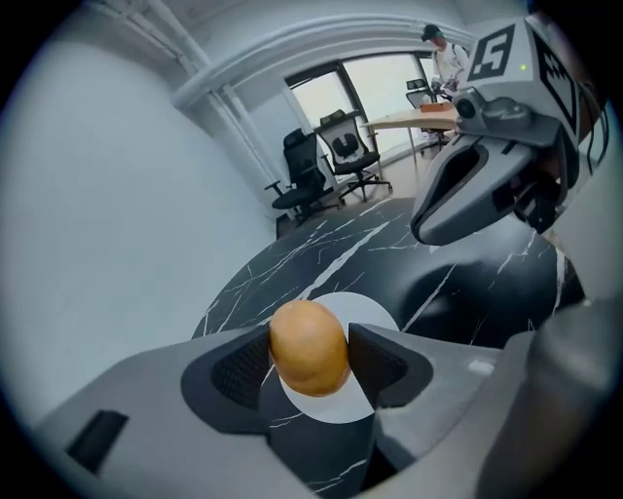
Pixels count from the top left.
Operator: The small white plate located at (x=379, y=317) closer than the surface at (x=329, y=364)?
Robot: No
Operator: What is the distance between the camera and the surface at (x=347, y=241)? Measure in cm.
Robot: 28.0 centimetres
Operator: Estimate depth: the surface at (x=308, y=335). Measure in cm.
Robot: 9.3 centimetres
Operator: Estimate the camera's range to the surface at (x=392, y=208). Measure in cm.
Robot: 28.1 centimetres
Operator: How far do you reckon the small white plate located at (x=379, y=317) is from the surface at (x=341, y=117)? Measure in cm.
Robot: 225.7 centimetres
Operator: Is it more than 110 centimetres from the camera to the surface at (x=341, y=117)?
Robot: Yes
